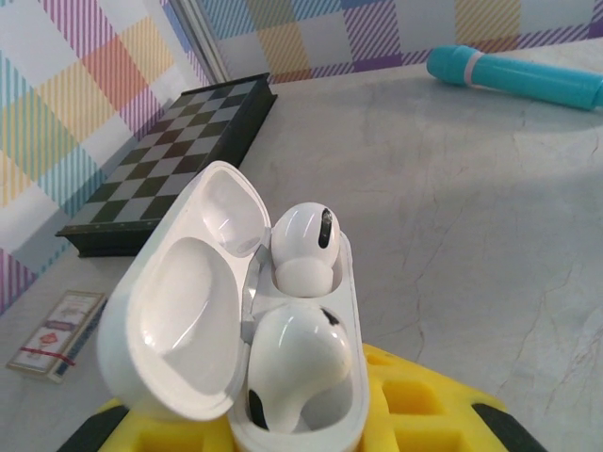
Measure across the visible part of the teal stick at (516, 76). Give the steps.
Real span ≈ 3.8 cm
Edges: (513, 94), (519, 59)
Apparent span = √((519 - 513)² + (94 - 59)²) = 36 px
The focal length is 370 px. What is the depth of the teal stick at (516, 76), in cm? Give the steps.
Depth = focal length × real span / apparent span = 370 × 3.8 / 36 = 39.1 cm
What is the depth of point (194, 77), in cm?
75.3
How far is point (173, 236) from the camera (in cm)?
6.0
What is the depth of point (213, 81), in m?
0.789
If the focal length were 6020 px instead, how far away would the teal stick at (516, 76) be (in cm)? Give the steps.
Depth = focal length × real span / apparent span = 6020 × 3.8 / 36 = 635.4 cm
